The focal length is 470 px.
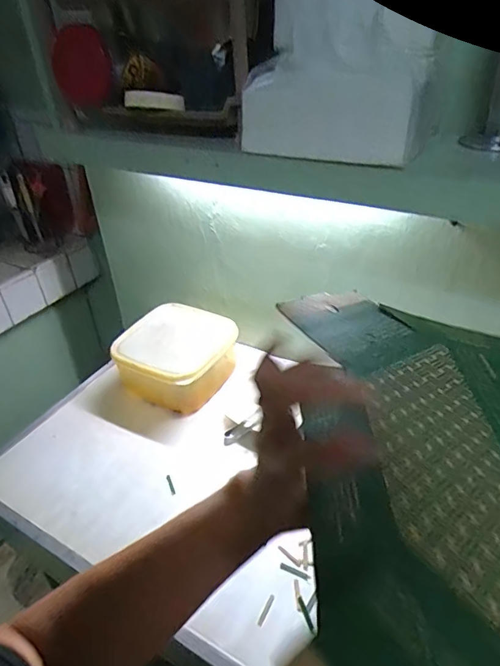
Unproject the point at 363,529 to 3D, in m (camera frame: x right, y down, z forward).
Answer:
(0.054, 0.094, 0.223)

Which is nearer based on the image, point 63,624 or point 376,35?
point 63,624

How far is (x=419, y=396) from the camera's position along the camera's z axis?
12.84 inches

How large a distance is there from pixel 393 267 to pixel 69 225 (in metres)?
1.066

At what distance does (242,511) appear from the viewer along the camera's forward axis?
1.045ft

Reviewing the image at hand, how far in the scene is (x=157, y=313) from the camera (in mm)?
995

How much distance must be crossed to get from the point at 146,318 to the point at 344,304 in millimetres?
658

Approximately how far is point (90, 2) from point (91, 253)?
795mm

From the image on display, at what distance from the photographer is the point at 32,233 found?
137.1 centimetres

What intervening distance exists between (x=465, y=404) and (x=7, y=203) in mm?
1327

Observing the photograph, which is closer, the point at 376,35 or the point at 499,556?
the point at 499,556

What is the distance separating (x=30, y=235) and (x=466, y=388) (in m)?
1.323

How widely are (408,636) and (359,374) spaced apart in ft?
0.562

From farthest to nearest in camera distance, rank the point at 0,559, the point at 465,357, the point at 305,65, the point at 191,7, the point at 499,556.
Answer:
the point at 0,559 > the point at 191,7 > the point at 305,65 > the point at 465,357 > the point at 499,556

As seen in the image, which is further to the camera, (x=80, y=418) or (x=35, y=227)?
(x=35, y=227)

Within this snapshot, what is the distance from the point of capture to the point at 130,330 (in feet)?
3.200

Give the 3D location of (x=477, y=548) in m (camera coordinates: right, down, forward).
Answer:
(0.110, 0.105, 0.226)

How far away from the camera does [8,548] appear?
150.6 centimetres

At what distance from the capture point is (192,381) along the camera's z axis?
87.1 centimetres

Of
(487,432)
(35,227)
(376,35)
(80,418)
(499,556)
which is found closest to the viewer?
(499,556)

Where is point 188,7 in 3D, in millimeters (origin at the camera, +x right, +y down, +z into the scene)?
(-90, -478, 684)

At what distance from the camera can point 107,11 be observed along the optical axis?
73.5 centimetres

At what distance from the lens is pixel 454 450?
287mm
